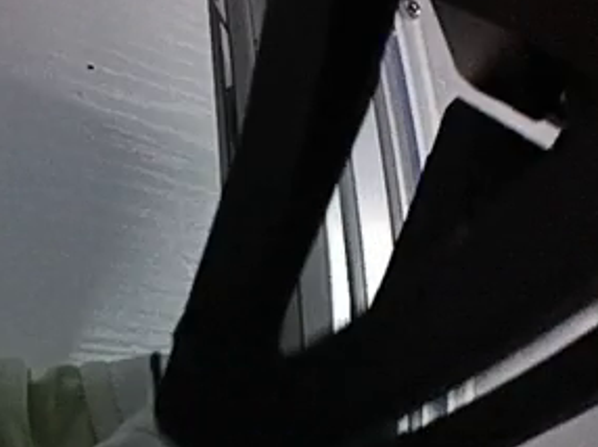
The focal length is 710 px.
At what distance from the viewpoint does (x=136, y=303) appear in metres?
0.153

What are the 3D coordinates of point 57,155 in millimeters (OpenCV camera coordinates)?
(-50, -15, 144)

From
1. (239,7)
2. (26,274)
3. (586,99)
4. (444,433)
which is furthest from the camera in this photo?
(239,7)

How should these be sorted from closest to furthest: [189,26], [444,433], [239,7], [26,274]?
1. [444,433]
2. [26,274]
3. [189,26]
4. [239,7]

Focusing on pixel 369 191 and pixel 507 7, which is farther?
pixel 369 191

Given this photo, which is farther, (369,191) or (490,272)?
(369,191)

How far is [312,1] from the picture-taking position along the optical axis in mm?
74

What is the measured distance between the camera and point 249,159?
0.075 m

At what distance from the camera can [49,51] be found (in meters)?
0.150

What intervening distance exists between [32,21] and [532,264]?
0.416 feet

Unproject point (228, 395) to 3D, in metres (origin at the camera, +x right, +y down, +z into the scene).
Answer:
(-0.007, 0.018, 0.071)

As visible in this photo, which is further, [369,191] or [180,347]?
[369,191]

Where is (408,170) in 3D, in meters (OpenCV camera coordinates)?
(0.039, -0.019, 0.253)

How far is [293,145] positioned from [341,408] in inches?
1.06

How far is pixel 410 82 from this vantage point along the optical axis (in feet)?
0.894

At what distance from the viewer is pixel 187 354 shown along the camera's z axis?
2.91 inches

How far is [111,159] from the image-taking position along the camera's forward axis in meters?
0.158

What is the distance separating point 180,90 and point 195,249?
4.3cm

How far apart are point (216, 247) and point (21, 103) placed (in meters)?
0.086

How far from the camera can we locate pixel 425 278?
0.215 feet

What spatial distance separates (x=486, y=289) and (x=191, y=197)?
0.122m

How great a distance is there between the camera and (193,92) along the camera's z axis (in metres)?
0.187
